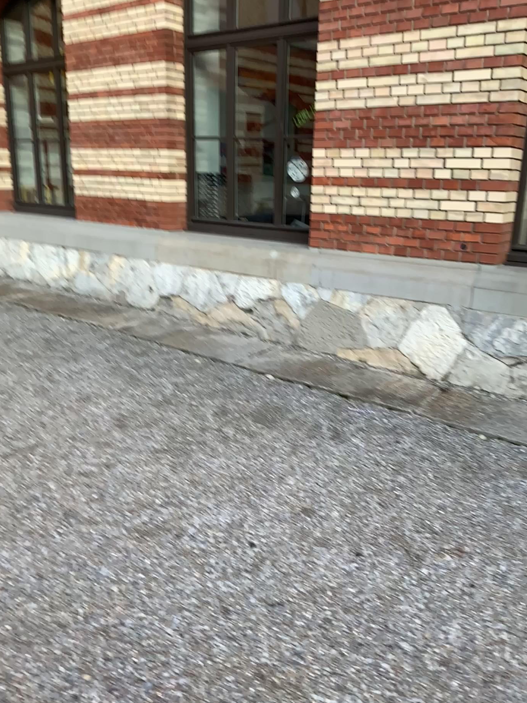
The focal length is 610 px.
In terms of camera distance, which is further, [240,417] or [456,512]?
[240,417]

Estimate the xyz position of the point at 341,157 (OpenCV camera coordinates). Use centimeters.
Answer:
(61, -151, 477)

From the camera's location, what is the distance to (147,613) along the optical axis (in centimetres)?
218

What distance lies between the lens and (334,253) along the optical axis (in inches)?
194

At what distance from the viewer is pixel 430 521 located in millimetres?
2781

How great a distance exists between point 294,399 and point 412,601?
1.99 m

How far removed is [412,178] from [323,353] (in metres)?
1.50

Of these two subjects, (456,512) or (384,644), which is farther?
(456,512)

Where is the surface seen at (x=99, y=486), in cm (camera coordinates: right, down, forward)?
(-81, 66, 300)

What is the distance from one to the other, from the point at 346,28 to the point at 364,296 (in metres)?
1.99

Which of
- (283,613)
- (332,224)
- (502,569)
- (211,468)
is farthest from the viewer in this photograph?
(332,224)

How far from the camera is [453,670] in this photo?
1.98 metres

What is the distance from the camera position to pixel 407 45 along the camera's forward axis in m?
4.25

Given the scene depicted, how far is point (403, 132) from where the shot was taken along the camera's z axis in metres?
4.39

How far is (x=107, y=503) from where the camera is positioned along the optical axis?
2.85 meters

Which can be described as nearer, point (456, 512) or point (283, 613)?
point (283, 613)

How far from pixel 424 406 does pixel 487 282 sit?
96 centimetres

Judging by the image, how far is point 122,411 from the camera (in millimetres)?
3869

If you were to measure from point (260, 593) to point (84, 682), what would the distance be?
2.24 ft

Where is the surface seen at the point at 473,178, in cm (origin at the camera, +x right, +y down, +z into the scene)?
(144, -119, 416)

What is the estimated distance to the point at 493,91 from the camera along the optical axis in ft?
13.0

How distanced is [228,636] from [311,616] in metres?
0.31

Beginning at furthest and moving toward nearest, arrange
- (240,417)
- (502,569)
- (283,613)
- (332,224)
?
(332,224) → (240,417) → (502,569) → (283,613)
